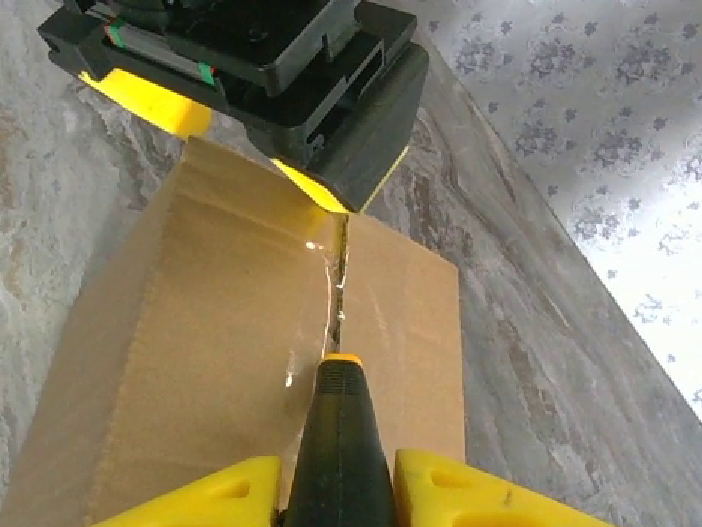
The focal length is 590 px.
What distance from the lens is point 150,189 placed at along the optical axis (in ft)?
1.255

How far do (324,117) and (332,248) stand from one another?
5.8 cm

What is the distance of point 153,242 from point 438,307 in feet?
0.383

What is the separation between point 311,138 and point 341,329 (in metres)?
0.071

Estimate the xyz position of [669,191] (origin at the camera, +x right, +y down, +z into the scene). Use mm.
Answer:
(324, -73, 602)

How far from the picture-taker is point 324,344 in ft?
0.637

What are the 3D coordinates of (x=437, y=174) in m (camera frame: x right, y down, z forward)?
(0.084, -0.087, 0.579)

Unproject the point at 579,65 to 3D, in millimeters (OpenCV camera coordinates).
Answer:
(234, -203, 603)

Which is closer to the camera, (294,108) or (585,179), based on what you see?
(294,108)

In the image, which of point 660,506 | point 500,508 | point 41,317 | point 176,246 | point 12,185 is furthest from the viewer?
point 660,506

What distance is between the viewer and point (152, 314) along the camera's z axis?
0.163m

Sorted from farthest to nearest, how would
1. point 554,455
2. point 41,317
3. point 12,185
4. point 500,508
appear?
point 554,455
point 12,185
point 41,317
point 500,508

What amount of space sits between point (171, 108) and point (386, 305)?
0.118 meters

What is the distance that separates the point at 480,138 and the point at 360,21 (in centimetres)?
50.2

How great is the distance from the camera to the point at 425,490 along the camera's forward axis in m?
0.075

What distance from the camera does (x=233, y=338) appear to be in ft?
0.575

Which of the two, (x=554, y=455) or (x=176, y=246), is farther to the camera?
(x=554, y=455)

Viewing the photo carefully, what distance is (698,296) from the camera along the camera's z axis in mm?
626

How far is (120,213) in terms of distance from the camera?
363mm

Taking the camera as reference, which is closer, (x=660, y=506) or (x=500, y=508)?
(x=500, y=508)

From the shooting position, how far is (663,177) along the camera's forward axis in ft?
1.967

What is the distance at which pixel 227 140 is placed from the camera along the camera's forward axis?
43.9cm

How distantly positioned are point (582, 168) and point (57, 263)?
0.534 meters
